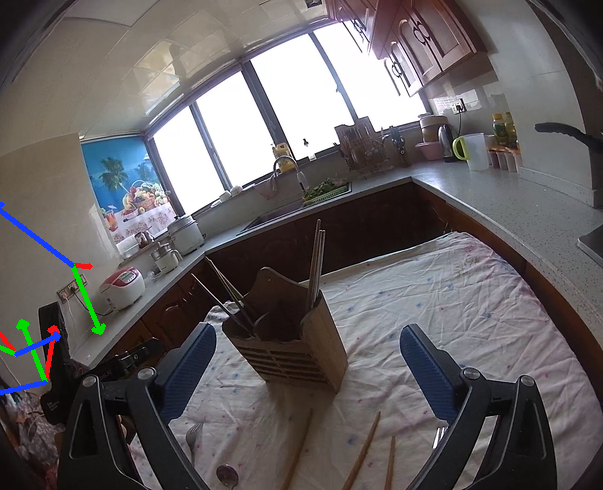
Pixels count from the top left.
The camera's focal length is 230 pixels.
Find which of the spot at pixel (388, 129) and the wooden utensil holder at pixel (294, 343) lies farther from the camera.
The spot at pixel (388, 129)
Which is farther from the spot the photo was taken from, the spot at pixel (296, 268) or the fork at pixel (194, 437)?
The spot at pixel (296, 268)
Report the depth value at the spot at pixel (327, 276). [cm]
Around 59 cm
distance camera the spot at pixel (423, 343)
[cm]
Around 9 cm
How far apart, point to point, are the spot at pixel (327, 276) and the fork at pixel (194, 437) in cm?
Around 47 cm
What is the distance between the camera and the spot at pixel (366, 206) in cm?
Around 123 cm
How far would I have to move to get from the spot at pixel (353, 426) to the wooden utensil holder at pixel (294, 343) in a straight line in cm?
Around 14 cm
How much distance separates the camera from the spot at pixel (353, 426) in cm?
Around 23 cm
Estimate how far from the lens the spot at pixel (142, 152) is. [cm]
Around 184 cm
